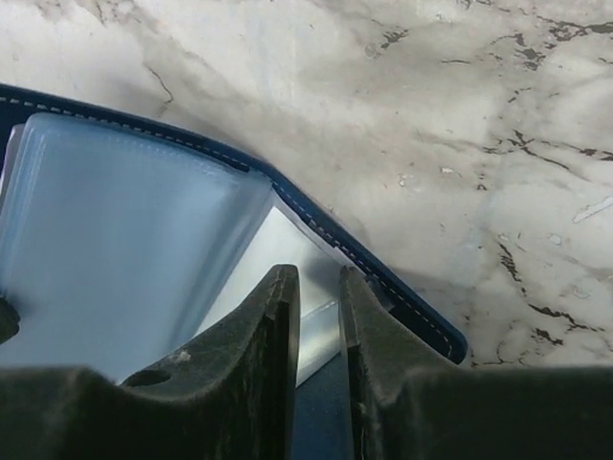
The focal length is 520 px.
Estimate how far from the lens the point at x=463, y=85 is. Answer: I'd estimate 12.4cm.
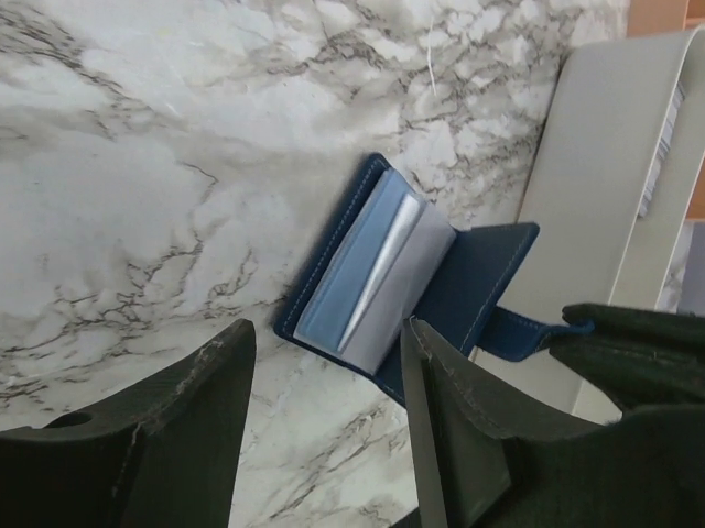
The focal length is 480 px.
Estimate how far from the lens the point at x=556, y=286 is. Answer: I'd estimate 31.4cm.
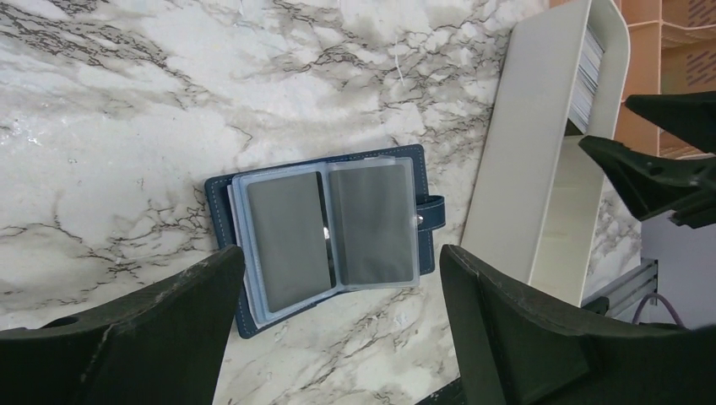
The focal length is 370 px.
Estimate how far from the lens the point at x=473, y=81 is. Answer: I'd estimate 35.5cm.
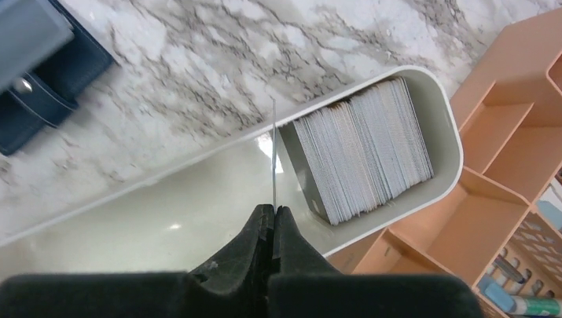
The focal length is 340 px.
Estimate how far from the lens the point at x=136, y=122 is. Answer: I'd estimate 27.4cm.
